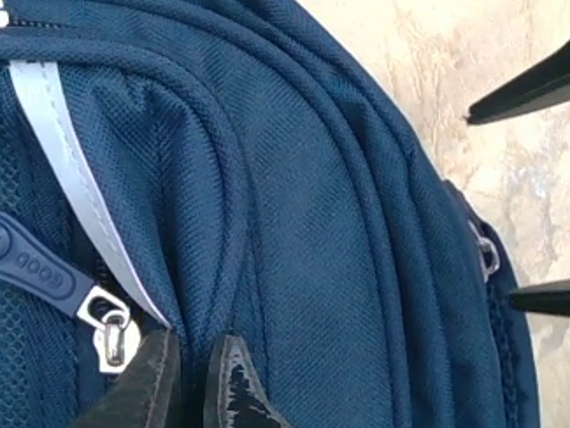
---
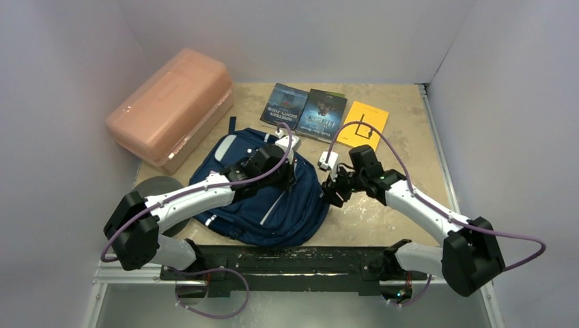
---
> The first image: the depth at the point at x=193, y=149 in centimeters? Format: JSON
{"answer_cm": 15.3}
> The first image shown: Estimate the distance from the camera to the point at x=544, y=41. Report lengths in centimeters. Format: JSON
{"answer_cm": 32.7}
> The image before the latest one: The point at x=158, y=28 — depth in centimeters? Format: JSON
{"answer_cm": 16.6}
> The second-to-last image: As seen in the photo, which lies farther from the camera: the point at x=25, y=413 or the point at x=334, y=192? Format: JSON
{"answer": "point at x=334, y=192"}
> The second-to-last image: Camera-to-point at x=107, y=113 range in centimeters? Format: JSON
{"answer_cm": 15.1}
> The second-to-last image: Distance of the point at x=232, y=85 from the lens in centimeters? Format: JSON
{"answer_cm": 17.0}
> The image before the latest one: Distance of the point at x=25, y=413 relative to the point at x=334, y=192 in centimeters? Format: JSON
{"answer_cm": 8.3}
